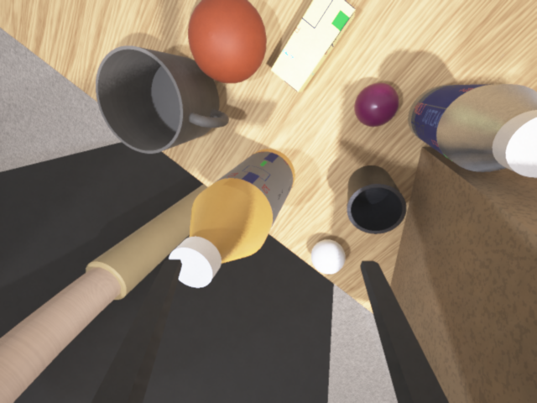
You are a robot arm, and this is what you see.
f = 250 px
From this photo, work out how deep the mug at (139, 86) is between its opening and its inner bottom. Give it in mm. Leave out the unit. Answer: 78
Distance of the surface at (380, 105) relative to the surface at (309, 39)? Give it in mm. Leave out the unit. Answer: 88
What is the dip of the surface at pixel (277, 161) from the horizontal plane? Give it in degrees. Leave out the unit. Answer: 90
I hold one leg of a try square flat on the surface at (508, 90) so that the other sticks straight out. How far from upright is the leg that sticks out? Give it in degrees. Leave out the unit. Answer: 66
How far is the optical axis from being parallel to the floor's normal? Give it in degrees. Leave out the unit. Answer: 28
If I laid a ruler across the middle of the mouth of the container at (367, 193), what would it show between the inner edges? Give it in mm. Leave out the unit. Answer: 45
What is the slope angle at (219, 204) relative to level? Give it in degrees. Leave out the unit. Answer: 62
